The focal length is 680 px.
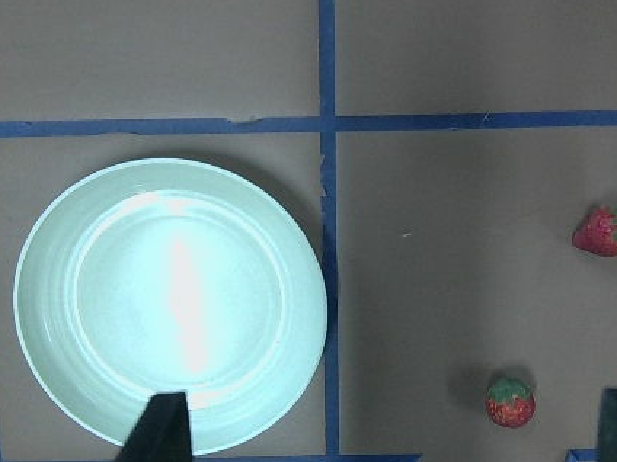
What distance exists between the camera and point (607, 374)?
0.457 meters

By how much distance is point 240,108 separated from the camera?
1.416 ft

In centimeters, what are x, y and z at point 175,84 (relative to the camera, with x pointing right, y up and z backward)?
(-8.2, 9.1, -43.0)

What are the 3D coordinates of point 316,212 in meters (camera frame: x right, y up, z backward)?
(0.005, 0.012, -0.442)

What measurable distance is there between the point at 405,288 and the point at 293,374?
9.3cm

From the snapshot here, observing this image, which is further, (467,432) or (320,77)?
(467,432)

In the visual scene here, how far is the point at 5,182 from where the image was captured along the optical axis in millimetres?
447

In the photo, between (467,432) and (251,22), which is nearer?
(251,22)

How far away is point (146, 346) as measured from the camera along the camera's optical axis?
0.458 metres

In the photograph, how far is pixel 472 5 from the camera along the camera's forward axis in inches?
16.28

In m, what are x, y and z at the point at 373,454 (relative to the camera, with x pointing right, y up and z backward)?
(0.046, -0.158, -0.475)

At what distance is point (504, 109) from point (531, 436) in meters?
0.228

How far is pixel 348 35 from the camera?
0.420 m

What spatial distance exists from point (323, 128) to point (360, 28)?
0.213 feet

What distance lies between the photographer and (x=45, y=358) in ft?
1.475

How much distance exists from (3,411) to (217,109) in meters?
0.258

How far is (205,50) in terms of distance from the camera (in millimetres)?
425

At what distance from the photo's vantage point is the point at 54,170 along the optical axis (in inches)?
17.49

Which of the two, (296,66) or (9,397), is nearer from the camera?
(296,66)

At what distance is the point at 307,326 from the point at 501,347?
134 mm

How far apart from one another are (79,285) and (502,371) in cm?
28.9
